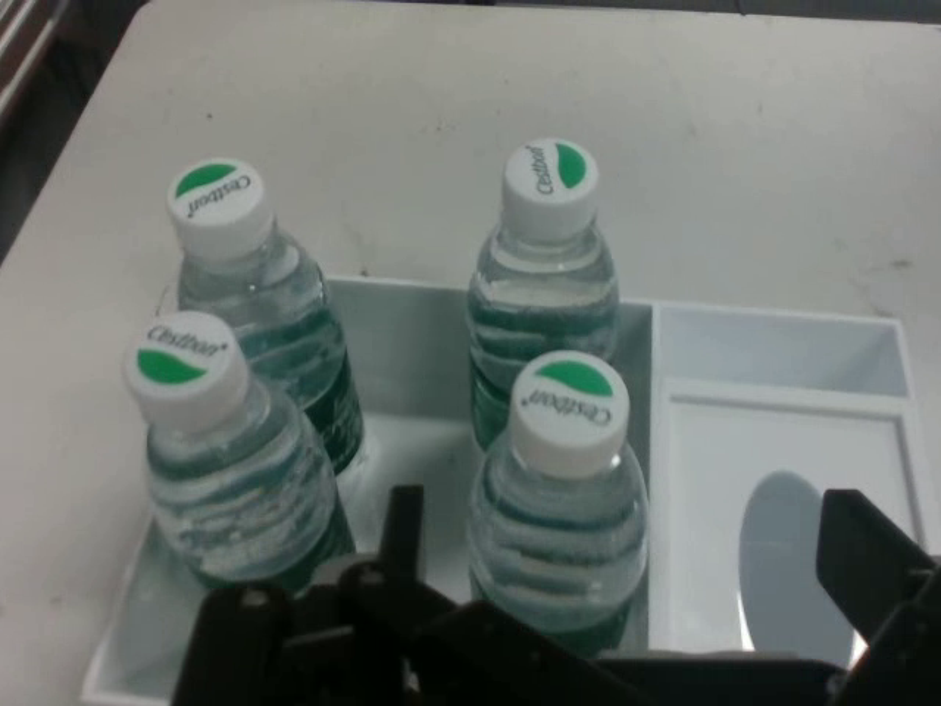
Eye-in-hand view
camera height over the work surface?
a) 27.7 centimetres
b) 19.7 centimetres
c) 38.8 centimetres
c) 38.8 centimetres
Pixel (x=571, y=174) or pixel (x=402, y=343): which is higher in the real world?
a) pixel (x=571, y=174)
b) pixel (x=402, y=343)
a) pixel (x=571, y=174)
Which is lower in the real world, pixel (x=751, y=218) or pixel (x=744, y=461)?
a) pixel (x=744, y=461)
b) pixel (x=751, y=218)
b) pixel (x=751, y=218)
